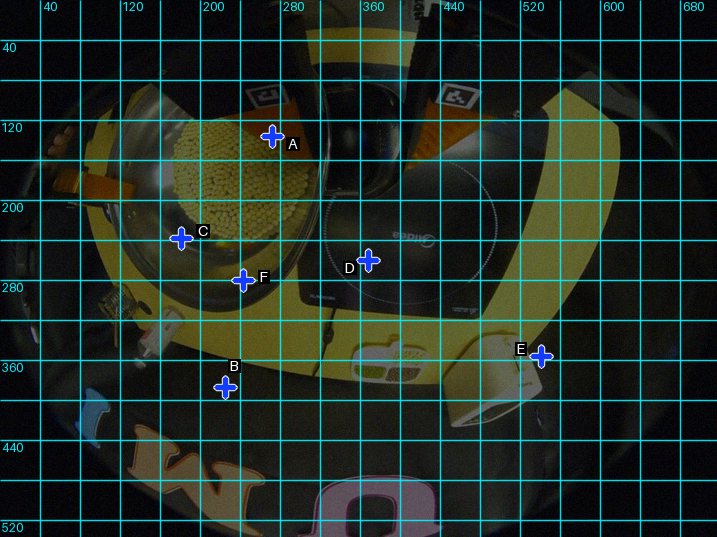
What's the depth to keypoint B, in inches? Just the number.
17.1
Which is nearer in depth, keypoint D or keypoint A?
keypoint A
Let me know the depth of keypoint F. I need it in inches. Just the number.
7.2
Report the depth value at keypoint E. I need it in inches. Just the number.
19.5
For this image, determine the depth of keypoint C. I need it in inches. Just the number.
8.0
